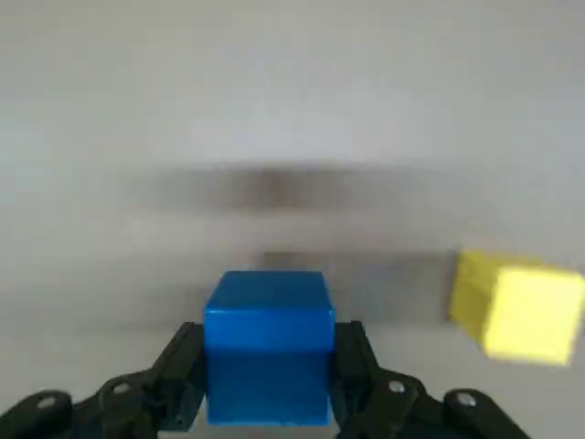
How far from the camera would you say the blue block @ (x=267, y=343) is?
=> ~11.7 cm.
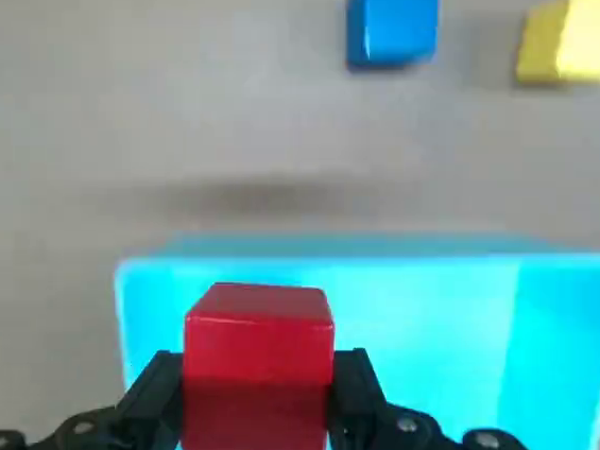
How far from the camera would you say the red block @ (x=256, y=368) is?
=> ~11.6 cm.
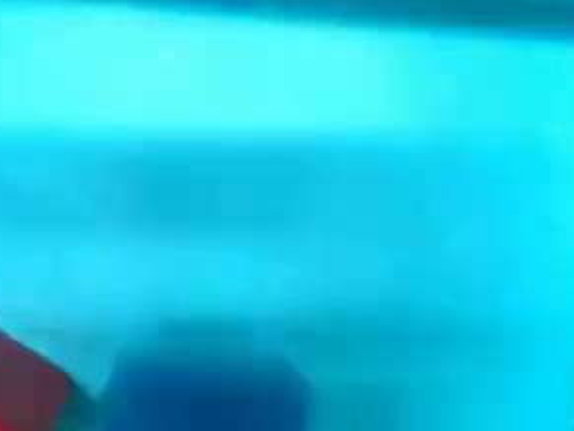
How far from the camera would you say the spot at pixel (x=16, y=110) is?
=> ~24.1 cm.
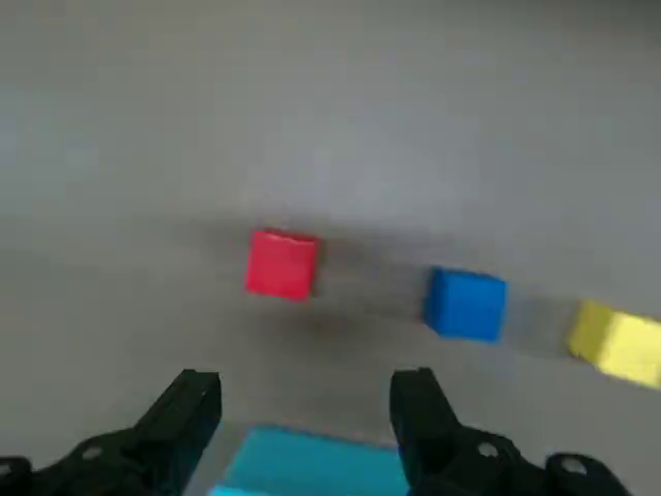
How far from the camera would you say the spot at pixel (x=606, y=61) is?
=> ~33.2 cm.
